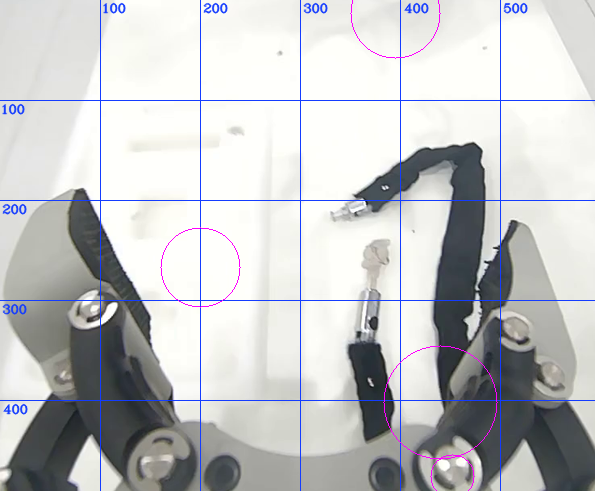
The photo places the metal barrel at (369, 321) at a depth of 33.3 cm.
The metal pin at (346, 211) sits 37.5 cm from the camera.
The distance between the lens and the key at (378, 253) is 35.8 cm.
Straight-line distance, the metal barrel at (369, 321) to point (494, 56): 36.2 cm.
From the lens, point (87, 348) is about 8.1 cm away.
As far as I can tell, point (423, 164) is 37.3 cm from the camera.
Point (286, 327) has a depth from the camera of 34.2 cm.
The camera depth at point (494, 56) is 44.0 cm.
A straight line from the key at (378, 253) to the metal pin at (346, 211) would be 5.1 cm long.
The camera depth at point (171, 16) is 50.3 cm.
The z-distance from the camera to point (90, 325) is 8.5 cm.
